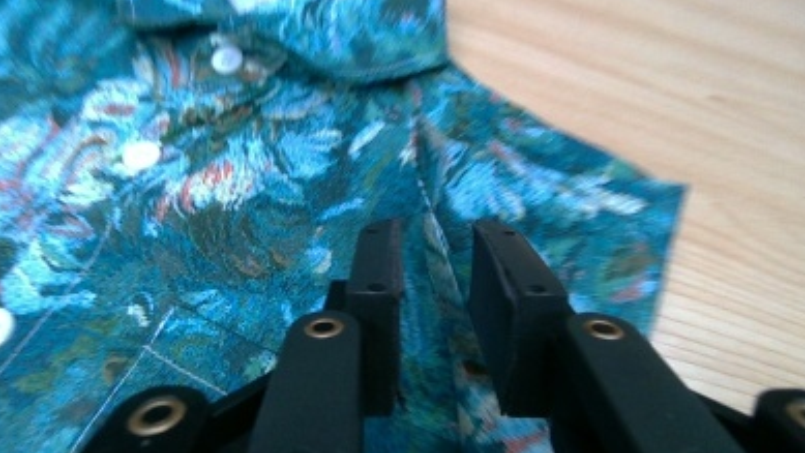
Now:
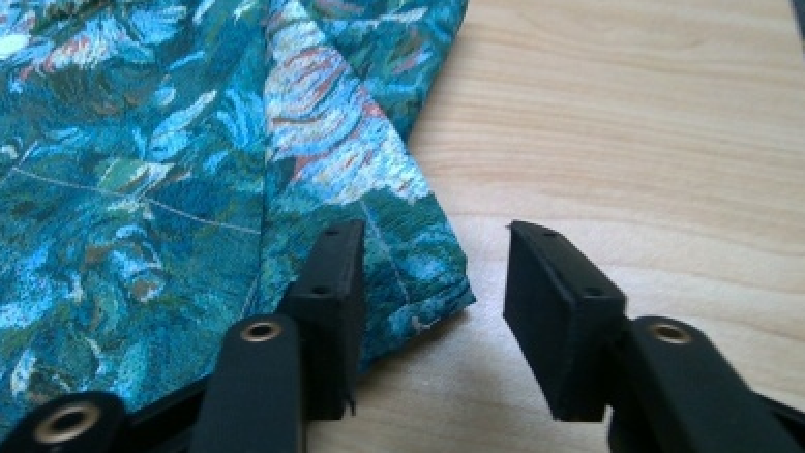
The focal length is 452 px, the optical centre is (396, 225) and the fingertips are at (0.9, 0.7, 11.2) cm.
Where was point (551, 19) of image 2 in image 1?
[754, 218]
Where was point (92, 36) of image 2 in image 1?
[236, 162]
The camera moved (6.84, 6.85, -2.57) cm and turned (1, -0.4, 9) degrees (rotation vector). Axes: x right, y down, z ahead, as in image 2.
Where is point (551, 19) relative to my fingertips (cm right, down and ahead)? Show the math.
Same point in image 1: (754, 218)
Lens distortion: small
Corrected for the turn = (754, 218) rotated by (-1, 0.4, -9) degrees = (754, 169)
Parallax in x = 754 - 551 = 203 px
Pixels from centre = 754 - 396 = 358 px
Depth = (focal length · move right - pixels from centre · move ahead) / parallax = (452 · 6.84 - 358 · (-2.57)) / 203 = (3091.68 - (-920.06)) / 203 = 4011.74 / 203 = 19.8 cm
Right of the camera = (x - centre x) · depth / focal length = (551 - 396) · 19.8 / 452 = 6.8 cm
Down from the camera = (y - centre y) · depth / focal length = (19 - 225) · 19.8 / 452 = -9.0 cm
From the fingertips = (right, down, depth) - fingertips = (6.8, -9.0, 19.8) - (0.9, 0.7, 11.2) = (5.9, -9.7, 8.6) cm
Between the fingers? no
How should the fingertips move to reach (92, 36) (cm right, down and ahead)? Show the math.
Same point in image 1: (236, 162)
Lens distortion: small
Corrected for the turn = (236, 162) rotated by (-1, 0.4, -9) degrees = (233, 196)
Parallax in y = 196 - 36 = 160 px
Pixels from centre = 196 - 225 = -29 px
Depth = (focal length · move down - pixels from centre · move ahead) / parallax = (452 · 6.85 - (-29) · (-2.57)) / 160 = (3096.2 - 74.53) / 160 = 3021.67 / 160 = 18.9 cm
Right of the camera ≈ -12.9 cm
Down from the camera ≈ -8.0 cm
From the fingertips = (right, down, depth) - fingertips = (-12.9, -8.0, 18.9) - (0.9, 0.7, 11.2) = (-13.8, -8.7, 7.7) cm
Between the fingers? no
